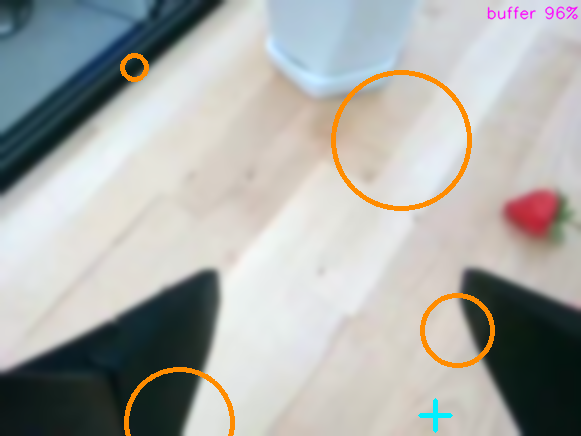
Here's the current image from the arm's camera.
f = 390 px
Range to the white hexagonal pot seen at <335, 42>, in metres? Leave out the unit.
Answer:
0.307
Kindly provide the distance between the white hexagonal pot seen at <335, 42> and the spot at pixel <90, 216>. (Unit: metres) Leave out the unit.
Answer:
0.243
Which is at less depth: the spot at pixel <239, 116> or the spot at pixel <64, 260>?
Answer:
spot at pixel <64, 260>
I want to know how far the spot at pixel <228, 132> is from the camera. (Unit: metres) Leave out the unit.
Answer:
0.357
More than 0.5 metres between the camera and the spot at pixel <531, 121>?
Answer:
no
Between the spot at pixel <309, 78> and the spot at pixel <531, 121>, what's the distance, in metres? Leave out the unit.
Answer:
0.202
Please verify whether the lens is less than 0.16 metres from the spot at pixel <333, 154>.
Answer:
no
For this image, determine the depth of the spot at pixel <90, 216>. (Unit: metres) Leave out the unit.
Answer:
0.329
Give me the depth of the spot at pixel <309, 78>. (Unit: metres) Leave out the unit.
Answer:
0.351
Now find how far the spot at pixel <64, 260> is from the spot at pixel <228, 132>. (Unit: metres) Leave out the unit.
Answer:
0.169
